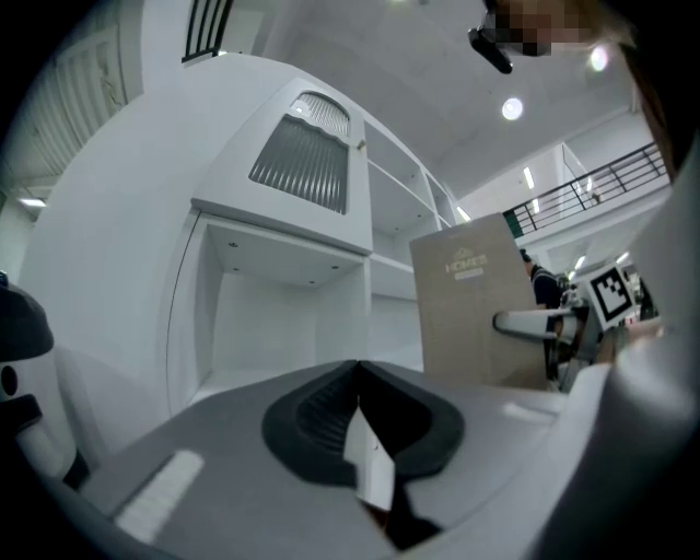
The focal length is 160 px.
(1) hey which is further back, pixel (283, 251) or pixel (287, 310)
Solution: pixel (287, 310)
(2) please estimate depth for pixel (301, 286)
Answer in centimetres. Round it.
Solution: roughly 48 cm
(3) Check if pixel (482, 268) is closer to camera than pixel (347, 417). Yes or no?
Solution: no
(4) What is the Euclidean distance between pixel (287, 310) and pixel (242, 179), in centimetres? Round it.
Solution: roughly 35 cm
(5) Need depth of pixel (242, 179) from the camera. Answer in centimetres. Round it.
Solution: roughly 19 cm
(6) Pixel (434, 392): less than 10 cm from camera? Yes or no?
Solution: yes
